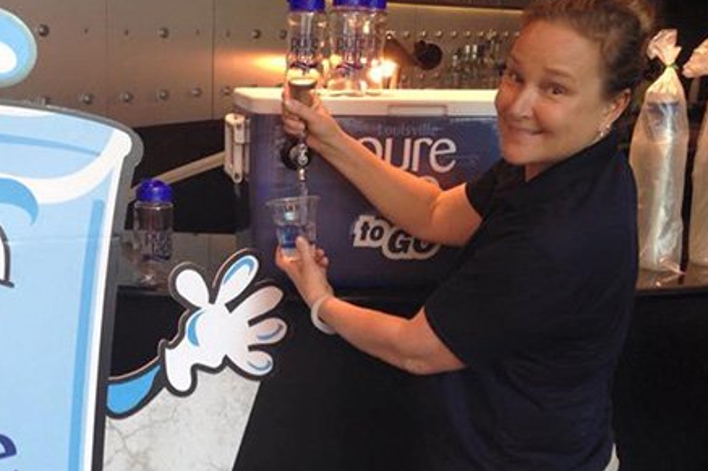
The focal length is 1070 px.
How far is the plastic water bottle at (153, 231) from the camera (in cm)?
181.2
